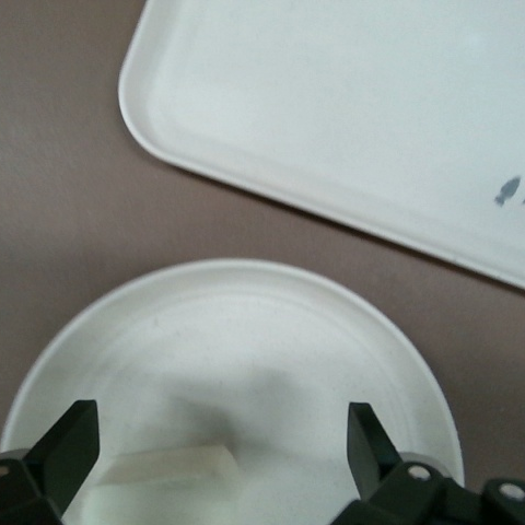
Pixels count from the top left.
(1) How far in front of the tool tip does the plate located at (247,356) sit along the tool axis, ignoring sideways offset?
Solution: 37 mm
